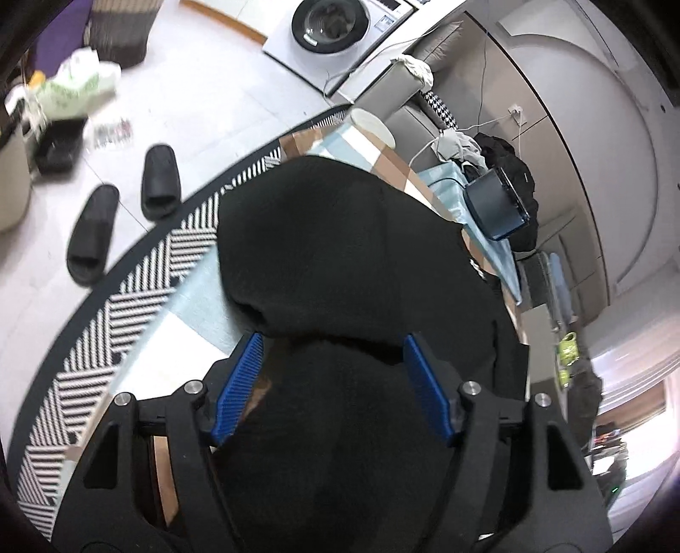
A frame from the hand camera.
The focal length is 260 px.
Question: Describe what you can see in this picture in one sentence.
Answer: A black garment lies on a patterned surface in front of two gripper fingers with blue pads, with dark slippers on the tiled floor, a washing machine, and a grey sofa with assorted items in the background.

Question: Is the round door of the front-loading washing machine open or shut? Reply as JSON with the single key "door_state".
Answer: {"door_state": "shut"}

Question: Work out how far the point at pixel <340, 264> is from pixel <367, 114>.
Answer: 53.7 inches

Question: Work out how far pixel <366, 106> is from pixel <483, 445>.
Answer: 62.6 inches

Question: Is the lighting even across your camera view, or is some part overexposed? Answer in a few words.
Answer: Overexposed at the lower right

